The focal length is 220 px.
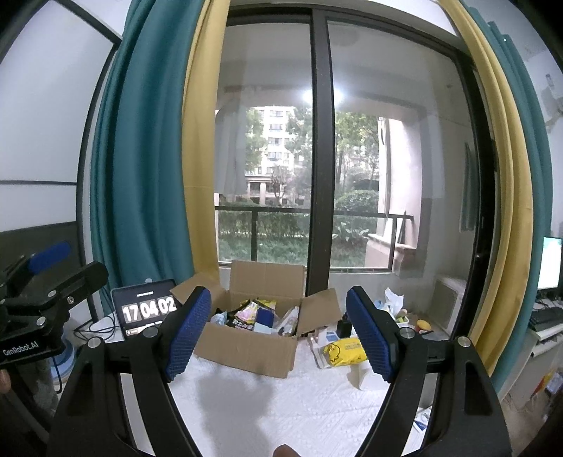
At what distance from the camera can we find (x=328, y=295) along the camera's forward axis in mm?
629

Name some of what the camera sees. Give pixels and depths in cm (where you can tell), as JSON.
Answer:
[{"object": "tablet", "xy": [147, 308], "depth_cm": 58.9}, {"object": "yellow packet", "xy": [347, 351], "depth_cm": 48.8}, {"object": "monitor", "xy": [551, 262]}, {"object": "keyboard", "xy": [545, 317]}]

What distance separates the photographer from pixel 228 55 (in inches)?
26.07

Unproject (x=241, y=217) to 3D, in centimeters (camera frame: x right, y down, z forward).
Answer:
(-13.2, -4.6, 77.6)

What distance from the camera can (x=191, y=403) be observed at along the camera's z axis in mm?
343

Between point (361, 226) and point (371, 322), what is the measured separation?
711mm

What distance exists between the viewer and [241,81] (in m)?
0.687

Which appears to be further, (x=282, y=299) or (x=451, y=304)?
(x=451, y=304)

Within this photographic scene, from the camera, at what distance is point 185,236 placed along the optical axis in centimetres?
64.1

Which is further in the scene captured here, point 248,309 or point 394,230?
point 394,230

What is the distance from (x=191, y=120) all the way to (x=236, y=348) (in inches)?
25.58

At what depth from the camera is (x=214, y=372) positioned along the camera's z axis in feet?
1.530

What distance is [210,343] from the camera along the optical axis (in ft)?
1.626

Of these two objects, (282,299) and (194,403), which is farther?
(282,299)

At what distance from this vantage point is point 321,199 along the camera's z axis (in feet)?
2.259

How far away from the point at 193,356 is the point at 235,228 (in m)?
0.467

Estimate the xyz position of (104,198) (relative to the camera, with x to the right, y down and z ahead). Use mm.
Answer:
(-607, -110, 576)

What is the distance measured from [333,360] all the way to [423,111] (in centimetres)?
98.8
